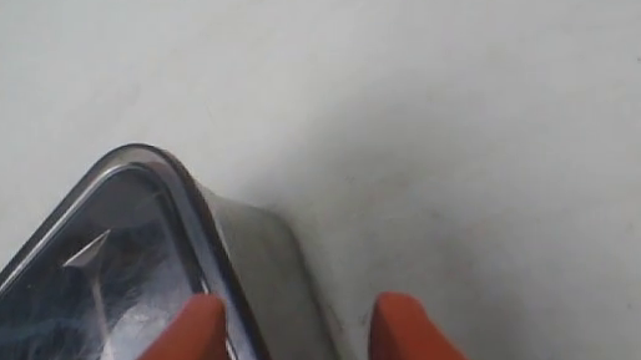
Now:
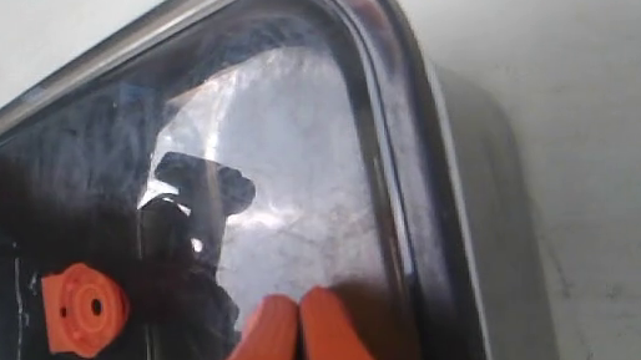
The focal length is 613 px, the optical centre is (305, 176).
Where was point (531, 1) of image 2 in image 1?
[290, 155]
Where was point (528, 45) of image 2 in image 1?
[293, 181]
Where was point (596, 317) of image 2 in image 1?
[361, 338]
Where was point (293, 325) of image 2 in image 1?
on the gripper
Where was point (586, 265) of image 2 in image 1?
[349, 307]
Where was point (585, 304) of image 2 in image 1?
[354, 332]
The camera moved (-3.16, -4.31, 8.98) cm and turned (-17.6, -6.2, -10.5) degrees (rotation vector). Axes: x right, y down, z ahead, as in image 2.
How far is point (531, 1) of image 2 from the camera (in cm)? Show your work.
Same point in image 1: (290, 155)
Lens distortion: small
With the camera's turn undone = (290, 155) rotated by (17.6, 6.2, 10.5) degrees = (380, -38)
Shift in x = 380 − 531 = -151 px
Pixels from centre = 380 − 305 = 75 px
Depth = (focal length × move right − pixels from centre × move ahead) / shift = (613 × (-3.16) − 75 × 8.98) / (-151) = (-1937.08 − 673.5) / (-151) = -2610.58 / (-151) = 17.3 cm
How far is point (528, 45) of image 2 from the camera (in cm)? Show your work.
Same point in image 1: (293, 181)
Lens distortion: small
With the camera's turn undone = (293, 181) rotated by (17.6, 6.2, 10.5) degrees = (378, -9)
Shift in x = 378 − 528 = -150 px
Pixels from centre = 378 − 305 = 73 px
Depth = (focal length × move right − pixels from centre × move ahead) / shift = (613 × (-3.16) − 73 × 8.98) / (-150) = (-1937.08 − 655.54) / (-150) = -2592.62 / (-150) = 17.3 cm
